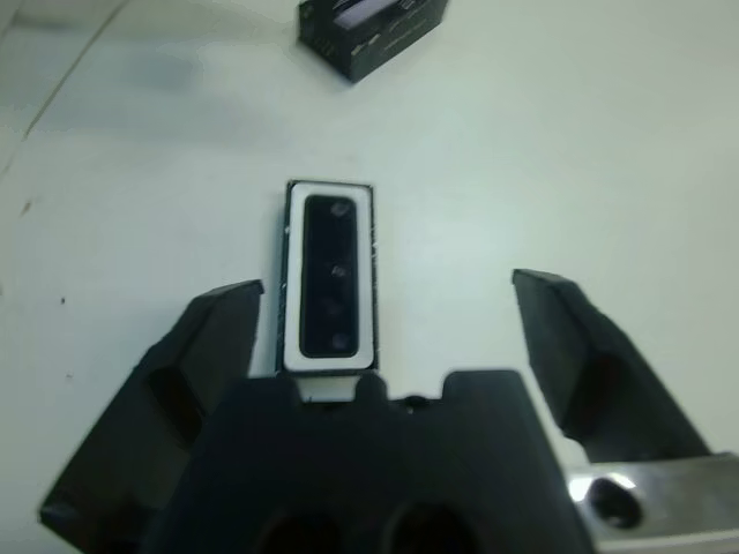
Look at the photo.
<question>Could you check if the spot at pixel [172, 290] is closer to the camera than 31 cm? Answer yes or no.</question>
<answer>Yes.</answer>
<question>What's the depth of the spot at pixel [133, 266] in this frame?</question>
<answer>Somewhere near 18.2 cm.</answer>
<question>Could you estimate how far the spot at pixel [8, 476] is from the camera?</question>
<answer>The camera is 14.5 cm from the spot at pixel [8, 476].</answer>
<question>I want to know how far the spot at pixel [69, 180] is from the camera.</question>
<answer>I'd say 18.9 cm.</answer>
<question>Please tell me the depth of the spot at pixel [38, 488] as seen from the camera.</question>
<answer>The camera is 14.6 cm from the spot at pixel [38, 488].</answer>
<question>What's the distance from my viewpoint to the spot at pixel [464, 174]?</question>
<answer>It's about 23.8 cm away.</answer>
